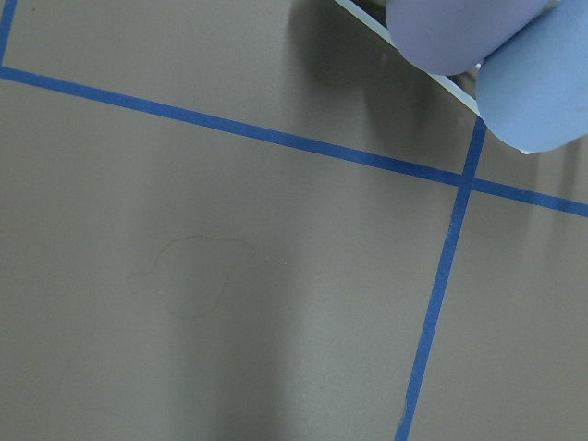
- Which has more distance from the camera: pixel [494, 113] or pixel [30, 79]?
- Pixel [30, 79].
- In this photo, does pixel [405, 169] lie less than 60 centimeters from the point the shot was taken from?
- Yes.
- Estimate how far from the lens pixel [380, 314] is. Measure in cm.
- 34.5 centimeters.
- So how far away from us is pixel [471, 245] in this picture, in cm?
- 34.1 centimeters.
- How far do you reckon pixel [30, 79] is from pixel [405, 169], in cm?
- 31.7 centimeters.
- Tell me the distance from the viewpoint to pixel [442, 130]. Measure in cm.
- 33.9 centimeters.
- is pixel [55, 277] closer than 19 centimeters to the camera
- No.
